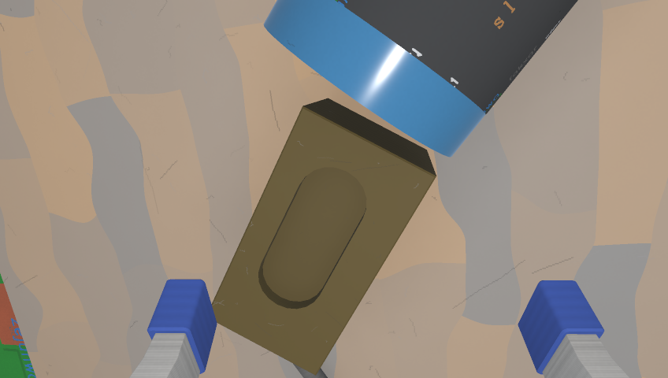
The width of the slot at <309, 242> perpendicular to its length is 2.2 centimeters.
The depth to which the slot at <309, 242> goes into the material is 0.5 centimeters.
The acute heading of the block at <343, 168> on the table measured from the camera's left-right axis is 64°.
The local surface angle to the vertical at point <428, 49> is 77°.
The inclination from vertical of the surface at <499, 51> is 48°.
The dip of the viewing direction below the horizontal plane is 72°.
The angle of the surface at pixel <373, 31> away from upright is 82°.
